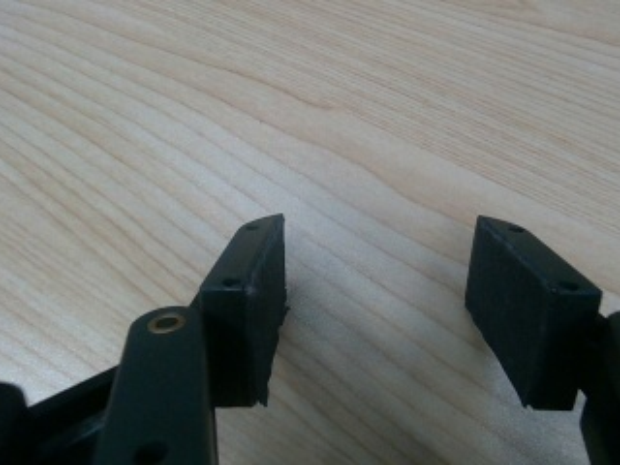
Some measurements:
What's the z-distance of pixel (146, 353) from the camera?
5.9 centimetres
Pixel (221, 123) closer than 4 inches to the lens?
no
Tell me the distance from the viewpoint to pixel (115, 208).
12.7 centimetres
